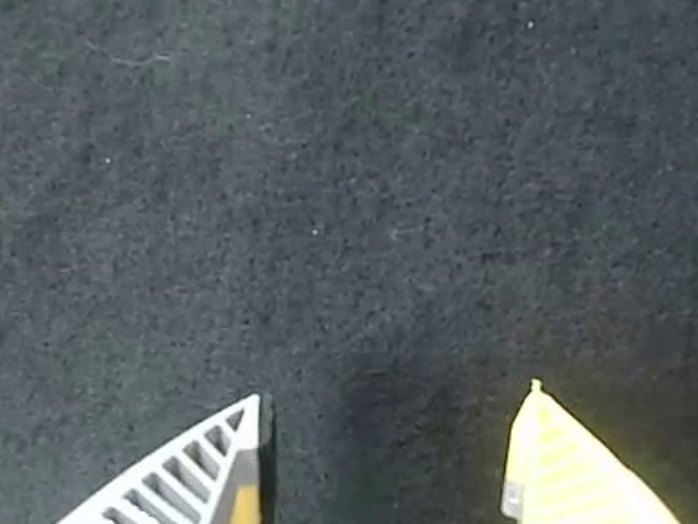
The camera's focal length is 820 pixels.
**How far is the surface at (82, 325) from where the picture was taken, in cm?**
About 15.1 centimeters.

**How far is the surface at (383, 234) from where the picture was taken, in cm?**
About 14.1 centimeters.

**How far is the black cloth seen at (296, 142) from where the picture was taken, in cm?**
About 14.5 centimeters.

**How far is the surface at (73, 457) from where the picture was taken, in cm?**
About 14.9 centimeters.

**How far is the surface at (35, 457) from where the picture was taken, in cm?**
About 15.1 centimeters.

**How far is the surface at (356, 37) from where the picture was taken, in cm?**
About 14.4 centimeters.

